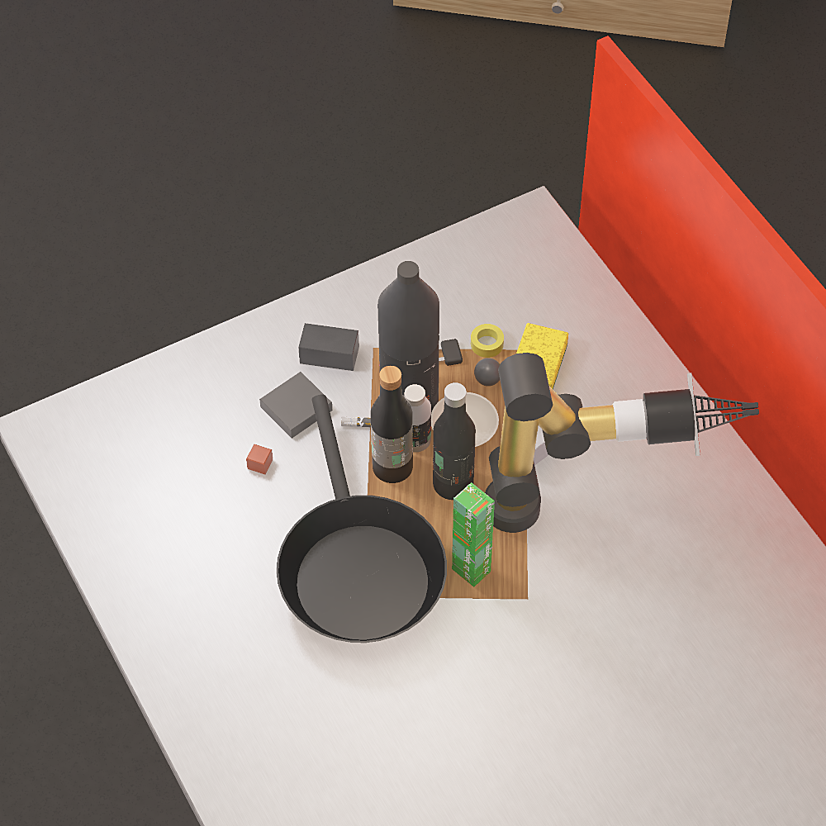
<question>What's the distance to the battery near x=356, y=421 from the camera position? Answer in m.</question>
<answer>2.92 m</answer>
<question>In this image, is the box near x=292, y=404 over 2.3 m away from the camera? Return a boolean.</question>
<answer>true</answer>
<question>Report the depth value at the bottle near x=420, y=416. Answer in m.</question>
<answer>2.84 m</answer>
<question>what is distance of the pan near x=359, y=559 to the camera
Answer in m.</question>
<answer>2.80 m</answer>
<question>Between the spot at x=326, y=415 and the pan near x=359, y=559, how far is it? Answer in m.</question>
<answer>0.22 m</answer>
